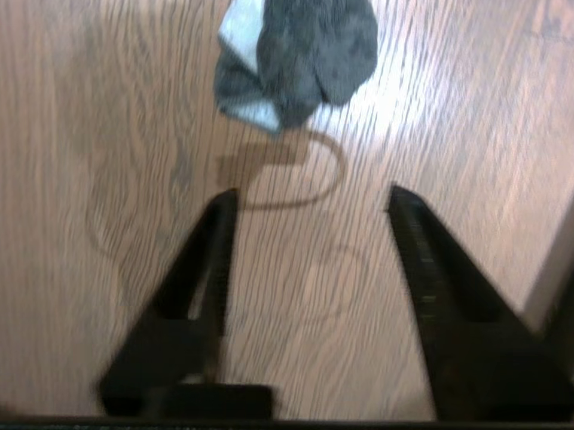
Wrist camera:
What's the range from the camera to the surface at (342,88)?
About 28.9 cm

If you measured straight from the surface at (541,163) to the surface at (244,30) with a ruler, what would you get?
About 29.8 cm

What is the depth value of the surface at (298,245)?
About 38.6 cm

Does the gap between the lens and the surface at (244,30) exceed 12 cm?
Yes

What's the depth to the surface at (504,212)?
About 38.2 cm

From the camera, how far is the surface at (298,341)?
About 42.9 cm

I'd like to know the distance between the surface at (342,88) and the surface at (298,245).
About 16.1 cm

